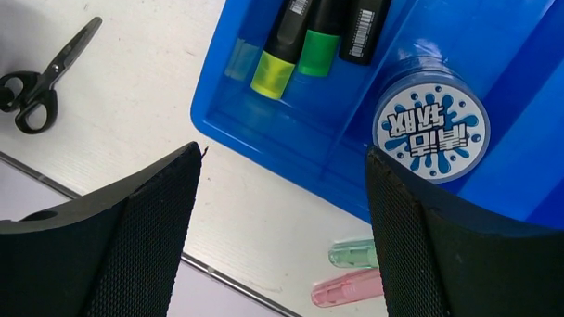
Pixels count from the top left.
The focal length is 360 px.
- What lateral offset do the fingertips have to make up to be aligned with the bin at x=243, y=125?
1) 2.9 centimeters right
2) 2.9 centimeters left
- 2
- How far ahead of your fingertips is the bin at x=243, y=125, counting only the way the gripper faces?
1) 6.2 centimeters
2) 2.8 centimeters
- 1
